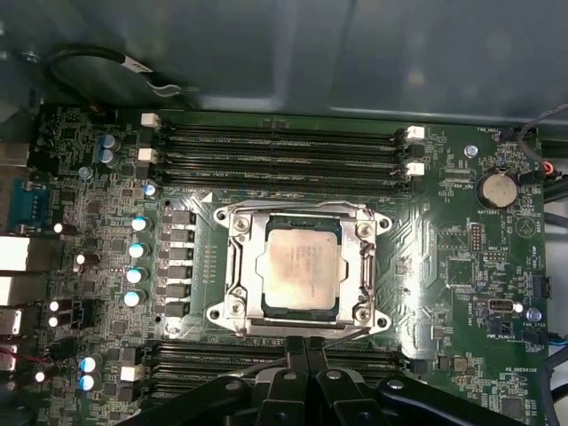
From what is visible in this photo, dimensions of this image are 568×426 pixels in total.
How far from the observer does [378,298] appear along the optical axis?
199 millimetres

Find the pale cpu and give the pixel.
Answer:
(301, 264)

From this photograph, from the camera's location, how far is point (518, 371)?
19.6 cm

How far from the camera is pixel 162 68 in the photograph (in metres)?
0.175

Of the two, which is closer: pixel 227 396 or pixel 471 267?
pixel 227 396

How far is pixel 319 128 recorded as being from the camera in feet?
0.685

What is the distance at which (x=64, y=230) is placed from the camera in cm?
19.2

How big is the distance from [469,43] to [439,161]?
8.2 cm

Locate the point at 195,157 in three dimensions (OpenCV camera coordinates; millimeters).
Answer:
(-50, -35, 205)

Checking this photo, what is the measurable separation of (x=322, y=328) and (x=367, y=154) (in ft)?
0.336

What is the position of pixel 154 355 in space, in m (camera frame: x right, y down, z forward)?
(-0.068, 0.075, 0.189)

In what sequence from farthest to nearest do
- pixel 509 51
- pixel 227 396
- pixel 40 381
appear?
pixel 40 381
pixel 509 51
pixel 227 396

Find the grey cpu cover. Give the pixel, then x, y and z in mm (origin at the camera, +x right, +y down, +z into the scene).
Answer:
[359,259], at (43, 24, 196)

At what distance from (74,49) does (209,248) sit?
4.50 inches

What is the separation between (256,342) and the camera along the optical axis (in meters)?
0.195

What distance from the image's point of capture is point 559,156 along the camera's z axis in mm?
225

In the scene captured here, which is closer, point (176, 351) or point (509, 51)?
point (509, 51)

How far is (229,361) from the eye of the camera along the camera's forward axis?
0.193 m

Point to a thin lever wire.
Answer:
(336,342)

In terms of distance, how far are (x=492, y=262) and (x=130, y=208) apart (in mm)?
212
